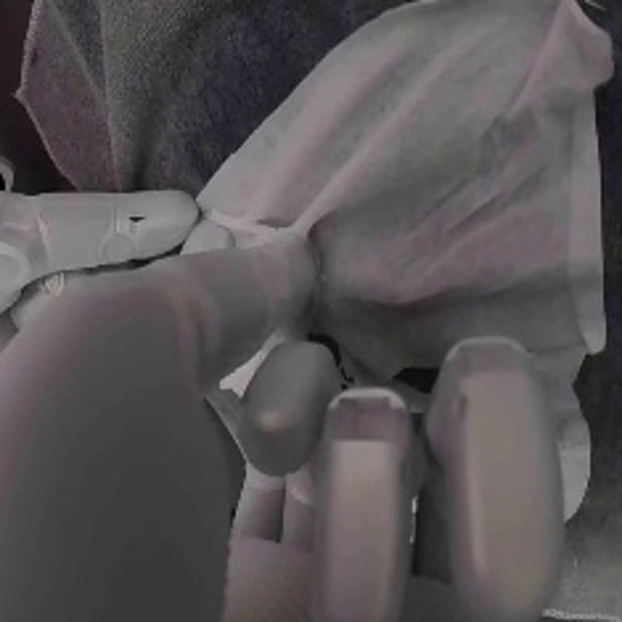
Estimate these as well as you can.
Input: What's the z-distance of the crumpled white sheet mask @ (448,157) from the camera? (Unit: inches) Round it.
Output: The crumpled white sheet mask @ (448,157) has a depth from the camera of 3 in.
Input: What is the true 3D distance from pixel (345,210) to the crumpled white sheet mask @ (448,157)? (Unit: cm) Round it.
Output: As the crow flies, pixel (345,210) to the crumpled white sheet mask @ (448,157) is 3 cm.
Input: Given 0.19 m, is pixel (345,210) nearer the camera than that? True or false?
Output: true
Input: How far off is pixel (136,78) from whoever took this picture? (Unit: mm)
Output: From where the picture was taken, pixel (136,78) is about 104 mm away.
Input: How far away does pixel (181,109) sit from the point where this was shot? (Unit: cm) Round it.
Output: Pixel (181,109) has a depth from the camera of 11 cm.
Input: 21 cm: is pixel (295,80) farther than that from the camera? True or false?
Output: false
